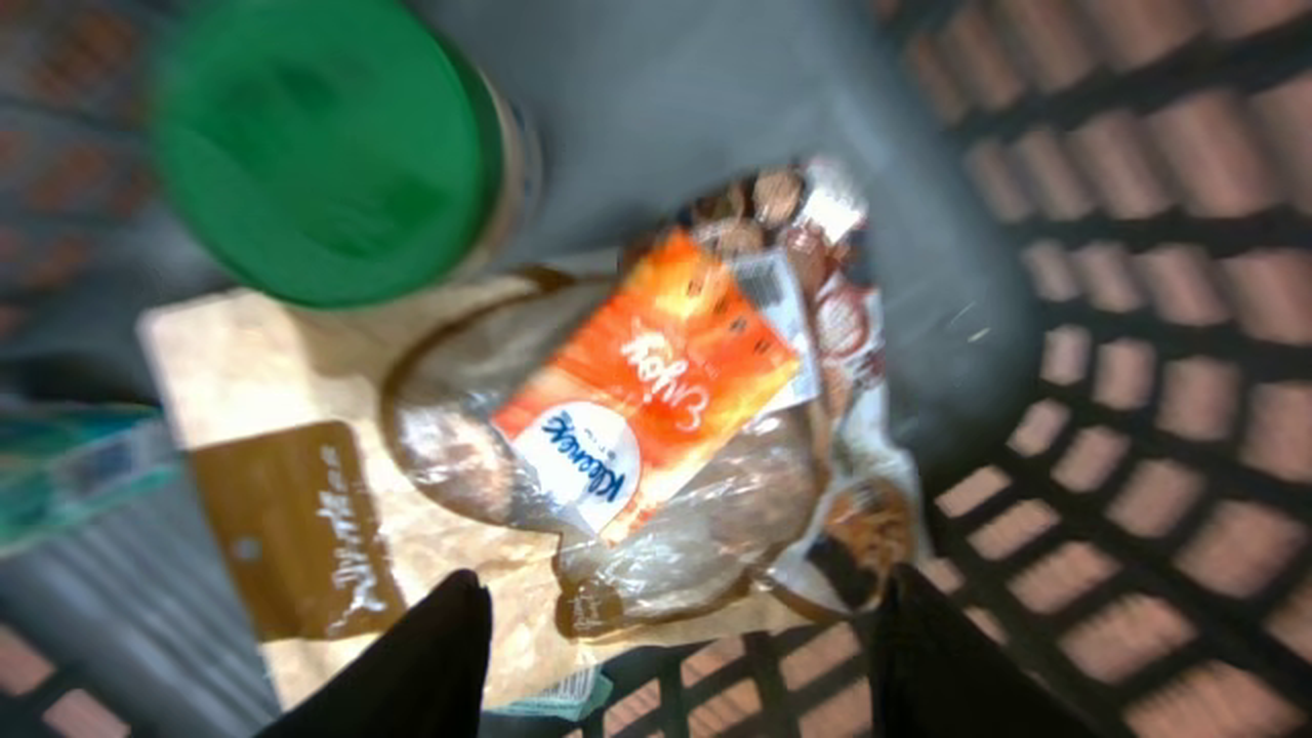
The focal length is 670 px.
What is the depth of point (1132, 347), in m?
0.184
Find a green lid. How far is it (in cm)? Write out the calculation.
Location: (331, 132)
Edge pixels: (156, 153), (501, 153)
Apparent size = 501 − 156 = 345 px
Physical size ≈ 6.7 cm
Depth = focal length × physical size ÷ apparent size = 670 × 6.7 ÷ 345 = 13.0 cm
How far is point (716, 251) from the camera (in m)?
0.196
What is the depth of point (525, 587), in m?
0.211
